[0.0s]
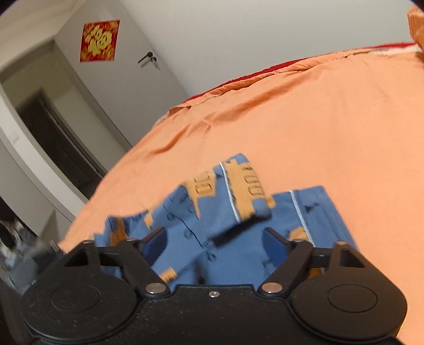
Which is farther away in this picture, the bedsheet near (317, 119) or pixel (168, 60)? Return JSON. {"value": "pixel (168, 60)"}
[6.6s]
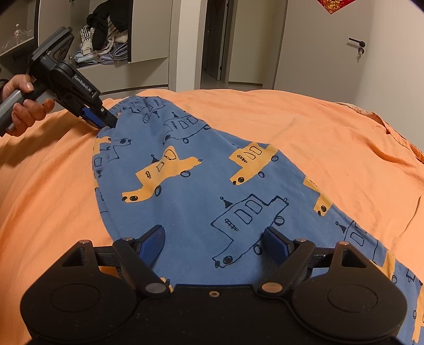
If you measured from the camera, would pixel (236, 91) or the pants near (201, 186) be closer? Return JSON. {"value": "pants near (201, 186)"}
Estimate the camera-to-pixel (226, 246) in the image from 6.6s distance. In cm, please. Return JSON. {"value_cm": 14.7}
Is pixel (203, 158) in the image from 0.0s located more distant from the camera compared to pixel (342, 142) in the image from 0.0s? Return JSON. {"value": true}
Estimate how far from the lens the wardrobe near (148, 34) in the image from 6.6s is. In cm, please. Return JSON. {"value_cm": 110.7}
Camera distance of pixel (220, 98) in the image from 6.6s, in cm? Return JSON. {"value_cm": 41.8}
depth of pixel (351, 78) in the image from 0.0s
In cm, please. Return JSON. {"value_cm": 28.3}
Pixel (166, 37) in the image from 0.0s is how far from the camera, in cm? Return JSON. {"value_cm": 147.0}
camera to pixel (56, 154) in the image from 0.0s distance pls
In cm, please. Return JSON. {"value_cm": 303.5}
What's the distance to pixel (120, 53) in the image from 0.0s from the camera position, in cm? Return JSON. {"value_cm": 157.7}
